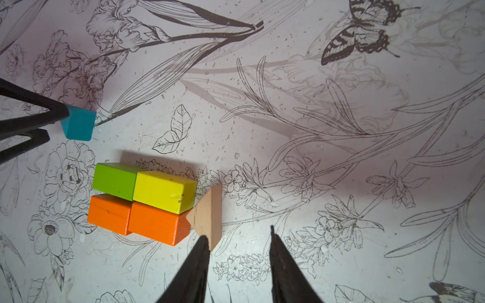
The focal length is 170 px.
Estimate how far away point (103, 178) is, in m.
0.200
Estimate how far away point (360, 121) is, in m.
0.165
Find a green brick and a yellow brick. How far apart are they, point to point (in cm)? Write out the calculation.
Green brick: at (115, 176), depth: about 19.6 cm
Yellow brick: at (164, 191), depth: about 17.9 cm
Difference across the image: about 6.5 cm
Depth difference = 19.6 - 17.9 = 1.7 cm
Distance = sqrt(difference across the image^2 + depth difference^2) = sqrt(6.5^2 + 1.7^2) = 6.7 cm
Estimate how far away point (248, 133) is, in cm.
19.2
